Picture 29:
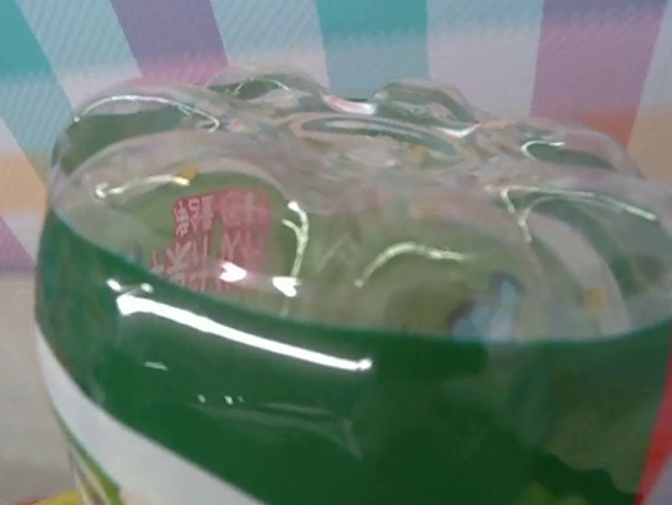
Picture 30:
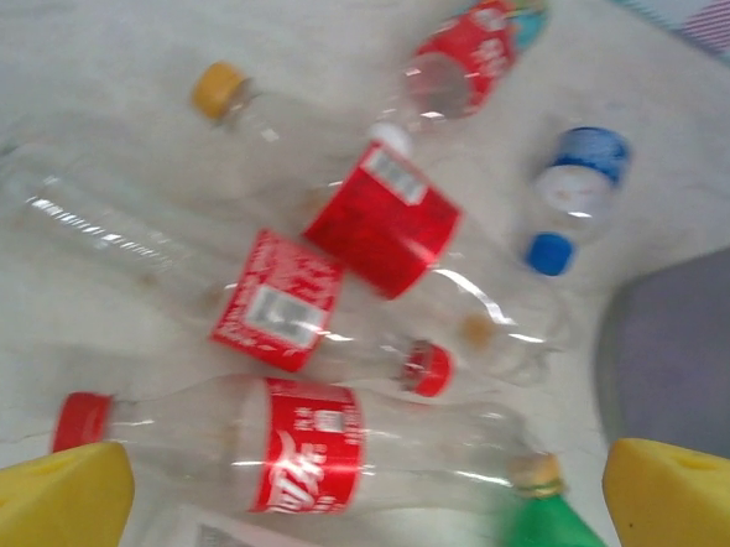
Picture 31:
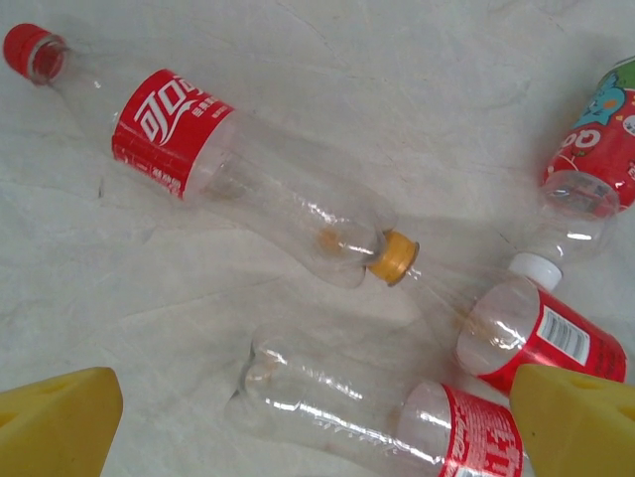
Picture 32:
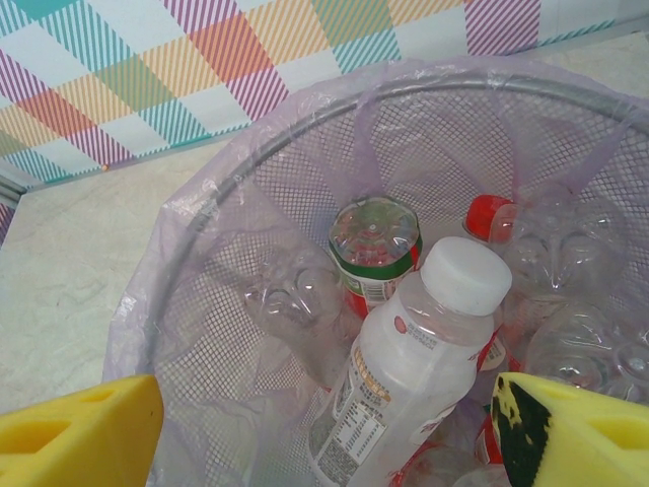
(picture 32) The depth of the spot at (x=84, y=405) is 0.075 m.
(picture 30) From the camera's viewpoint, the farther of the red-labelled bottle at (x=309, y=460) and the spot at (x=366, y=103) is the spot at (x=366, y=103).
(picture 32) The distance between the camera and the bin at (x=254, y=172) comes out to 0.219 m.
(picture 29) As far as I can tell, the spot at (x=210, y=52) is 0.535 m from the camera.
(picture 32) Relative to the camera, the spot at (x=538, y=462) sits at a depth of 0.075 m.
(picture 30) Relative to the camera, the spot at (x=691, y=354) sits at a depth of 0.336 m.
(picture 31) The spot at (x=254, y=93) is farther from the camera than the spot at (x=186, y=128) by 0.074 m.
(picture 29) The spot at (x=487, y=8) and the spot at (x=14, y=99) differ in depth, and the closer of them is the spot at (x=487, y=8).
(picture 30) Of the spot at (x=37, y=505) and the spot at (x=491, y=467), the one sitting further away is the spot at (x=491, y=467).
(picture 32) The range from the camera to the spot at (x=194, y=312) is 0.211 m.
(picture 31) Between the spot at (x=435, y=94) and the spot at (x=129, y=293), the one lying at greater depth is the spot at (x=435, y=94).
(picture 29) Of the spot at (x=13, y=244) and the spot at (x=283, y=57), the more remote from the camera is the spot at (x=13, y=244).
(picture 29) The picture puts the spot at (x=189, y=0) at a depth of 0.500 m.
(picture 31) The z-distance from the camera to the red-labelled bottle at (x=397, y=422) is 0.219 m.
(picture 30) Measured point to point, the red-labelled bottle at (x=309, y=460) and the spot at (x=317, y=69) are 0.256 m apart.
